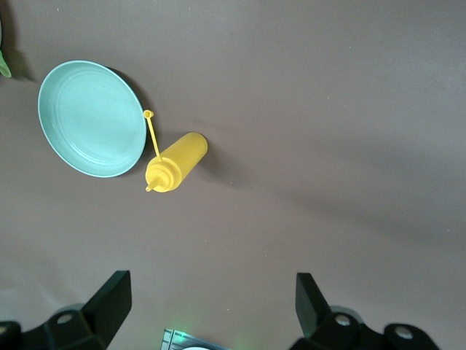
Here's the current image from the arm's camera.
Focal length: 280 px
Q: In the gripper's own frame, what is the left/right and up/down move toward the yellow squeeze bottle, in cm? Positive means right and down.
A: [-7.0, -4.9]
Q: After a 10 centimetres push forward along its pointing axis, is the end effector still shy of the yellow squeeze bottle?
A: yes
